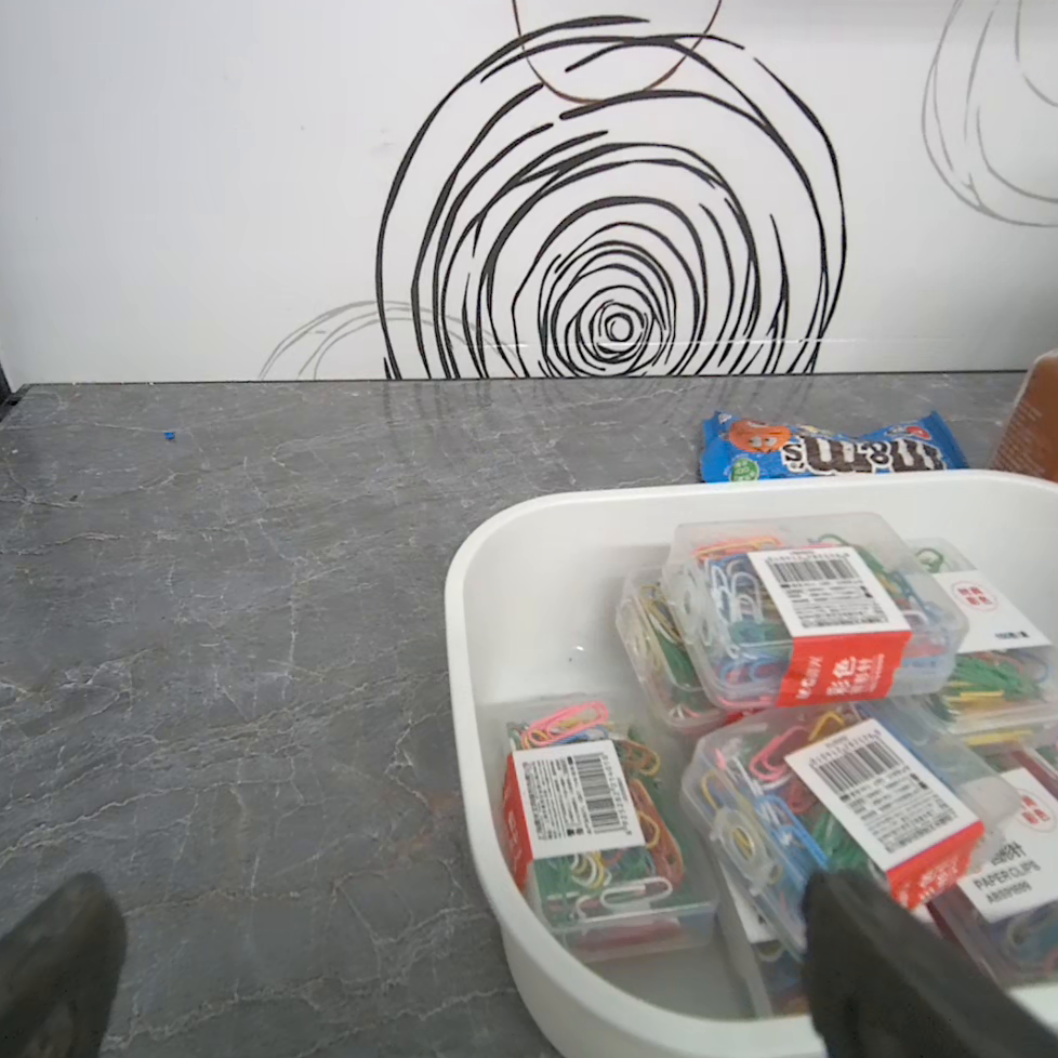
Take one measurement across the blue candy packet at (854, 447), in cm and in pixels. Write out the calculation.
Real size ≈ 13.1 cm
Opposite edges: (701, 447), (960, 447)
Size in pixels = 960 - 701 = 259 px
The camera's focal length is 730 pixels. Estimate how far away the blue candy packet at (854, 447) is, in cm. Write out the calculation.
Depth = focal length · real size / size in pixels = 730 · 13.1 / 259 = 36.9 cm
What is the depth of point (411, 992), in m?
0.195
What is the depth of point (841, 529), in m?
0.269
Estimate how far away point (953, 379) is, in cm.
47.2
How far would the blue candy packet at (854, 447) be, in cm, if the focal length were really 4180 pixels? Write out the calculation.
Depth = focal length · real size / size in pixels = 4180 · 13.1 / 259 = 211.4 cm
